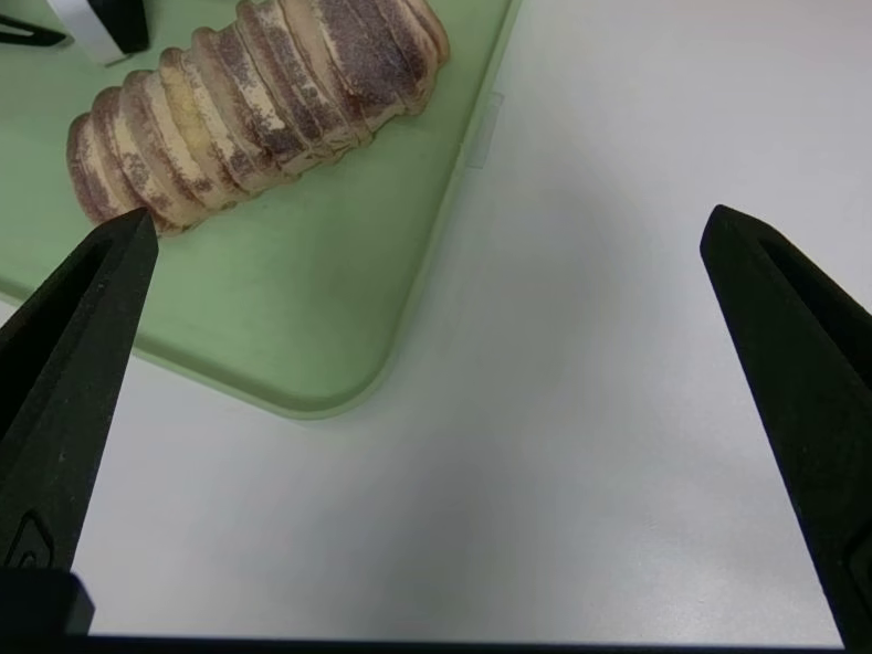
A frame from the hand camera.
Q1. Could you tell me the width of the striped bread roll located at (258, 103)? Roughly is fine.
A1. 6 cm

